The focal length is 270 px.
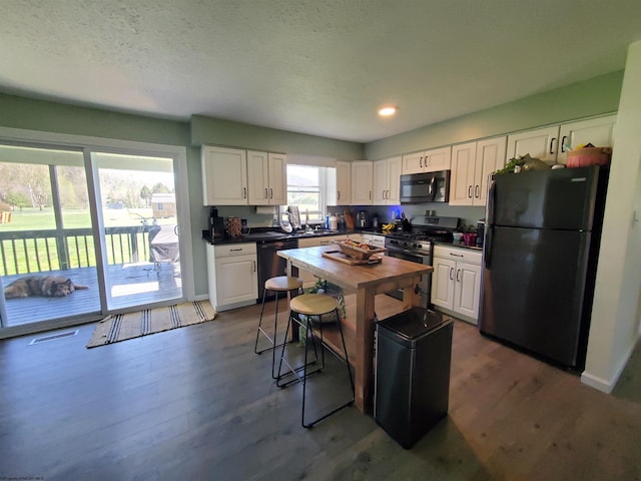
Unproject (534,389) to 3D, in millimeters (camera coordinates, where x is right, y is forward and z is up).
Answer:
(1654, 2061, -1150)

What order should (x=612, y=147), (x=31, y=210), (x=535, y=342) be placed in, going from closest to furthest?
(x=612, y=147)
(x=535, y=342)
(x=31, y=210)

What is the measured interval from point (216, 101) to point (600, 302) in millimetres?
3854

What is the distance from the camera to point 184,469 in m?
1.44

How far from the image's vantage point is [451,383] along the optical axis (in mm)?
2137

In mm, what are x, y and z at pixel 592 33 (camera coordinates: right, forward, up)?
(1755, 1720, 1335)

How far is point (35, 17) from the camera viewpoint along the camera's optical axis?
1.54 m

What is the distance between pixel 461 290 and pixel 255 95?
10.2 ft

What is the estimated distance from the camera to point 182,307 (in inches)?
144

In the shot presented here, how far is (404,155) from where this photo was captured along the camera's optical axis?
4082 mm

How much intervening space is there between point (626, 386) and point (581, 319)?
591 mm

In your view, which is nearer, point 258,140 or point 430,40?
point 430,40

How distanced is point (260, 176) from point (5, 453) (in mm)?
3281

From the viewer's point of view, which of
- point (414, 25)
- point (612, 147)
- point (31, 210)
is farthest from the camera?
point (31, 210)

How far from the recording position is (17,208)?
2.84 meters

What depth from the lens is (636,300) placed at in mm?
2463

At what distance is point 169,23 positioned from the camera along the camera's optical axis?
1.60 meters

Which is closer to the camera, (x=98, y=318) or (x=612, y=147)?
(x=612, y=147)

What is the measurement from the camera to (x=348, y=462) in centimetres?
148

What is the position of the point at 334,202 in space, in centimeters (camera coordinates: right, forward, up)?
(24, 466, 66)

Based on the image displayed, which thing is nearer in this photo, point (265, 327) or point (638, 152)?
point (638, 152)

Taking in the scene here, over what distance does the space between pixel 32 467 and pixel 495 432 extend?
268 cm

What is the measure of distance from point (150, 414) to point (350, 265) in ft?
5.69
